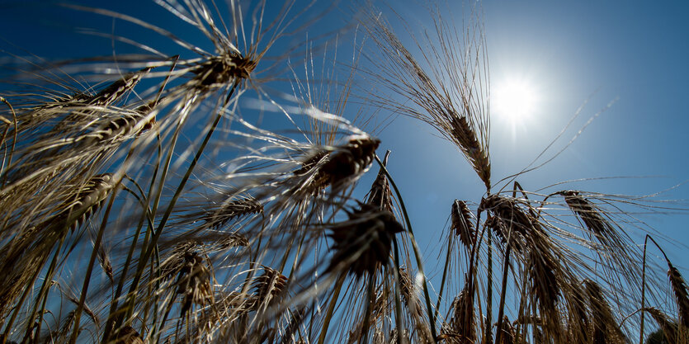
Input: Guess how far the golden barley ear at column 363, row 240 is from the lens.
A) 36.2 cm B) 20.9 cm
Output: B) 20.9 cm
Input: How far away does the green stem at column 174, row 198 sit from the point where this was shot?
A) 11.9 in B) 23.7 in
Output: A) 11.9 in
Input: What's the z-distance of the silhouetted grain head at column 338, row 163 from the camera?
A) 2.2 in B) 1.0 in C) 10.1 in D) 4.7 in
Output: C) 10.1 in
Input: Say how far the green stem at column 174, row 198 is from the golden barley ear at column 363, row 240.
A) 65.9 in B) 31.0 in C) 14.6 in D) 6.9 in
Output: D) 6.9 in
